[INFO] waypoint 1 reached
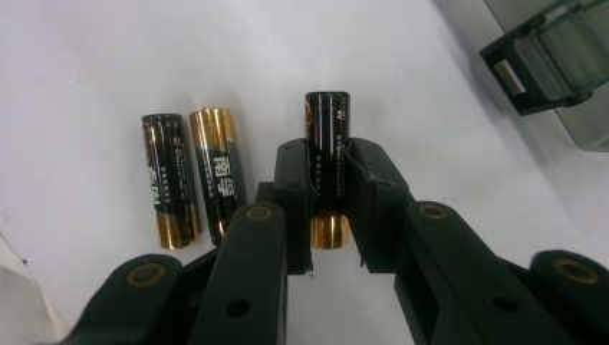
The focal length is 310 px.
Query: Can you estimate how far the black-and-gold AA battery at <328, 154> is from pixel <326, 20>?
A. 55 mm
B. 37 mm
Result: A.
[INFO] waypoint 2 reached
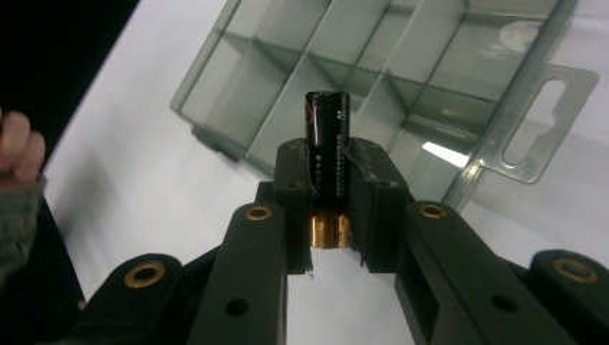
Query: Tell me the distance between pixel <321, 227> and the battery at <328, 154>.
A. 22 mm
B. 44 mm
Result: A.
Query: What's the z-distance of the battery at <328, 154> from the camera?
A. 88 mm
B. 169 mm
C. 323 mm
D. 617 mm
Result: A.
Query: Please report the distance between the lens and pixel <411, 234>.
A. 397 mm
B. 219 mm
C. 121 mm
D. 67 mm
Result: D.
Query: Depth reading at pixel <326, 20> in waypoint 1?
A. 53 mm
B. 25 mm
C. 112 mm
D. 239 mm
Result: C.
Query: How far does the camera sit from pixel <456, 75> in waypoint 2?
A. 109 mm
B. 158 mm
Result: B.
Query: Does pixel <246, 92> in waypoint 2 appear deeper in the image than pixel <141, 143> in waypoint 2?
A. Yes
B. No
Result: B.
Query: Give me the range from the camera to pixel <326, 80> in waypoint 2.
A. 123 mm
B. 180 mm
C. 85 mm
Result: B.
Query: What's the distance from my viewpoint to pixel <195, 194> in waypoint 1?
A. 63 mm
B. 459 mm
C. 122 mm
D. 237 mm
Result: C.
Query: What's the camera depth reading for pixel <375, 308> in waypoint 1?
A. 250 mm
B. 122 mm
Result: B.
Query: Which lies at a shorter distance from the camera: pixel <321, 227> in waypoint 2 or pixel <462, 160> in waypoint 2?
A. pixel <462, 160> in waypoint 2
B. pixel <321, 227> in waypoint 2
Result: B.
